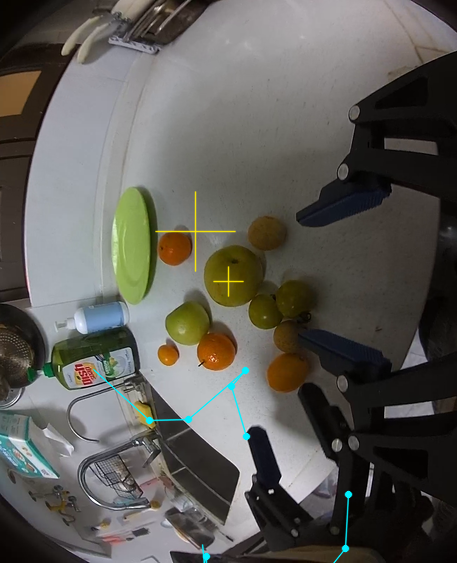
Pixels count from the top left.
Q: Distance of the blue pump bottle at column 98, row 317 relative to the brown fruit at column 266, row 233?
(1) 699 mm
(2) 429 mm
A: 2
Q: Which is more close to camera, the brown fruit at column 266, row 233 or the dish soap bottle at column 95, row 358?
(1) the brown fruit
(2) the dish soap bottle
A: 1
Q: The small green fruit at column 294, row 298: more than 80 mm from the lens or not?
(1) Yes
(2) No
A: 1
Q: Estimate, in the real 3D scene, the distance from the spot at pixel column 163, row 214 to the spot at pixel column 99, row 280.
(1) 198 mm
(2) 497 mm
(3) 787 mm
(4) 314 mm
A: 4
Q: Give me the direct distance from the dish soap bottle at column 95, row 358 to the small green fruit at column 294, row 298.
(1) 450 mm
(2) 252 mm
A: 1
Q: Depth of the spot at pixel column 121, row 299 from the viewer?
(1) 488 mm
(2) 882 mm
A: 1
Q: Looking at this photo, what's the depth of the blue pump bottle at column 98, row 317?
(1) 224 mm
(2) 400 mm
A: 2
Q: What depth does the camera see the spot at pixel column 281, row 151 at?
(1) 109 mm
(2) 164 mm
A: 2
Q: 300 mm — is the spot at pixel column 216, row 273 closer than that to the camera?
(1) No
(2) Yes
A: 2
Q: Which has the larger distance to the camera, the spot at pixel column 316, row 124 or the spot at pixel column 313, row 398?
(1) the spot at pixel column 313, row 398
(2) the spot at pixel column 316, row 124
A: 2
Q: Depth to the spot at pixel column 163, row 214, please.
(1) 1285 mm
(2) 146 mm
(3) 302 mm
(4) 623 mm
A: 3
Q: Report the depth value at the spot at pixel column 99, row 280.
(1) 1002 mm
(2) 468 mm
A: 2
